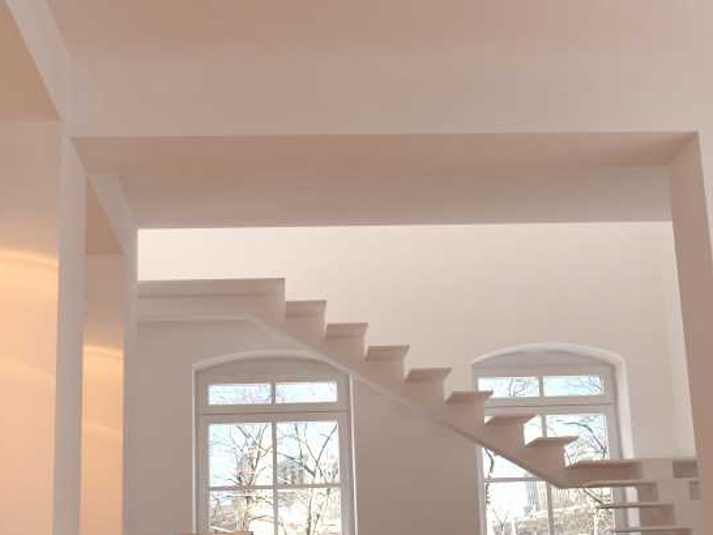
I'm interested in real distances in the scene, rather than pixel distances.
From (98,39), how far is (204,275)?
4.19 m

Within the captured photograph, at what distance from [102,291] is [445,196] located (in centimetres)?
240

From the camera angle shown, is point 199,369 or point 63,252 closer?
point 63,252

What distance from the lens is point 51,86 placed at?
5283 mm

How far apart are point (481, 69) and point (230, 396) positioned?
247 inches

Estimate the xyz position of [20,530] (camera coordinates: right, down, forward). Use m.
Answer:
(-1.46, 1.14, 4.99)

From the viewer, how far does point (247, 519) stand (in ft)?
36.6

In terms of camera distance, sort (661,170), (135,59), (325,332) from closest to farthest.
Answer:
(135,59) → (661,170) → (325,332)

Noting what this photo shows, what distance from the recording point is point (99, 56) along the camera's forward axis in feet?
19.0

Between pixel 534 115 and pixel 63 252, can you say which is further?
pixel 534 115

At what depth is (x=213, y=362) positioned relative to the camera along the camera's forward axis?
9.60 metres

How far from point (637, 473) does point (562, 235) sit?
2358 millimetres

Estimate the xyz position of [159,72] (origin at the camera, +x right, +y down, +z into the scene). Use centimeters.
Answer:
(-98, -97, 583)

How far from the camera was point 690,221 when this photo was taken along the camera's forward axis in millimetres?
6044

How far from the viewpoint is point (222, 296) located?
8891 mm

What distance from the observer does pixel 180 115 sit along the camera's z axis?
577 centimetres

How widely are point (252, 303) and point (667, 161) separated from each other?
368cm

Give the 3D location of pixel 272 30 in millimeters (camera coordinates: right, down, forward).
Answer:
(-401, -1126, 5576)

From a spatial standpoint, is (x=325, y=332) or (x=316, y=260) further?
(x=316, y=260)

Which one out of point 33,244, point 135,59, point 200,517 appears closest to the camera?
point 33,244

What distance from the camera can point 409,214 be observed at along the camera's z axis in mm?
8335

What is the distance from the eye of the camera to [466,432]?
8.74 meters

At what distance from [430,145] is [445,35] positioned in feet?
1.91
